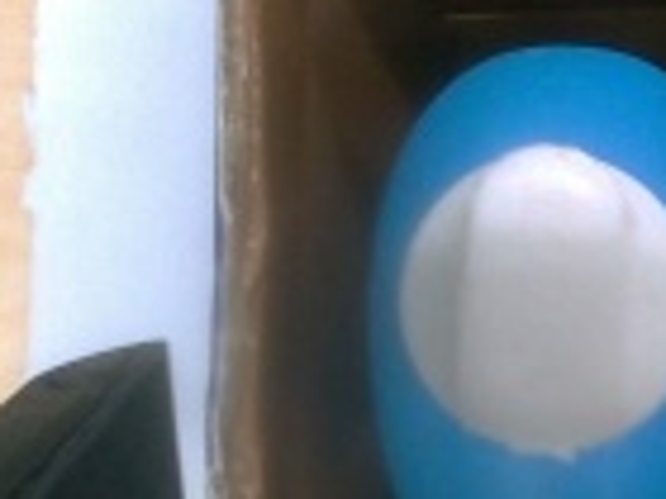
Q1. Estimate the camera's range to the spot at (278,144). I need it in centimeters.
A1. approx. 14.7 centimeters

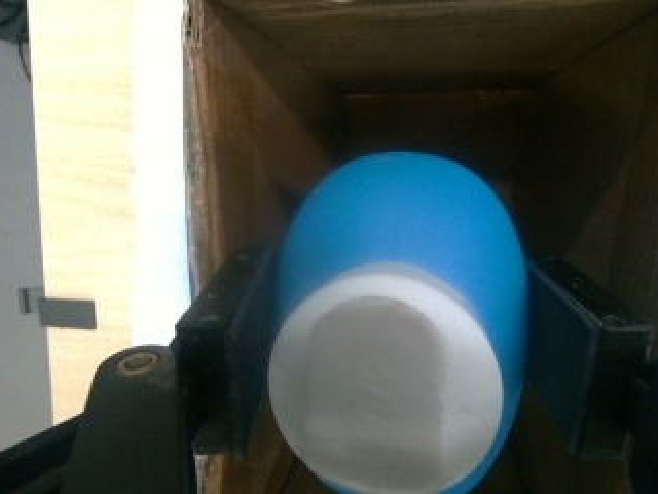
Q2. Estimate the camera's range to the spot at (144,77). I need it in centimeters.
A2. approx. 28.0 centimeters

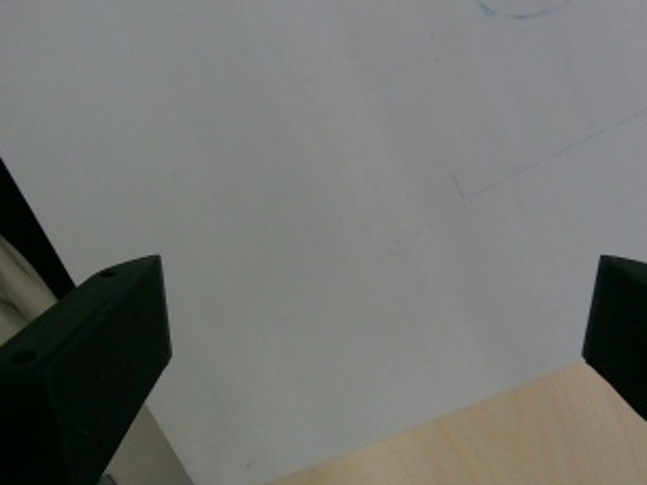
Q3. Estimate the camera's range to the spot at (264,324). I need it in centimeters.
A3. approx. 31.1 centimeters

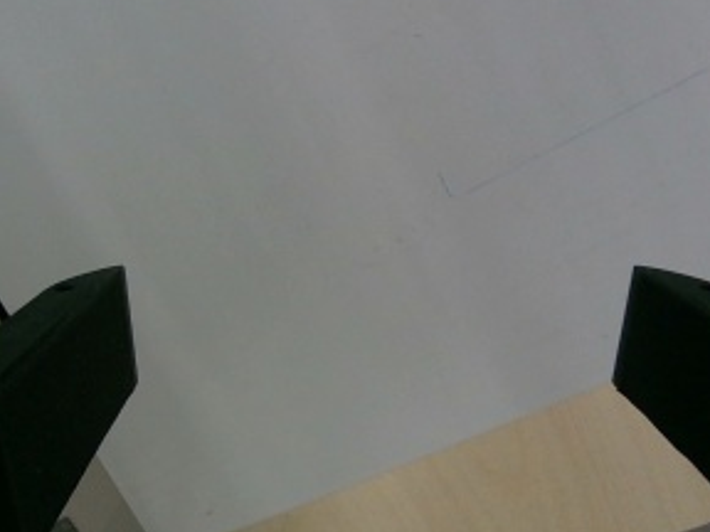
Q4. Estimate the camera's range to the spot at (518,131). I need it in centimeters.
A4. approx. 27.8 centimeters

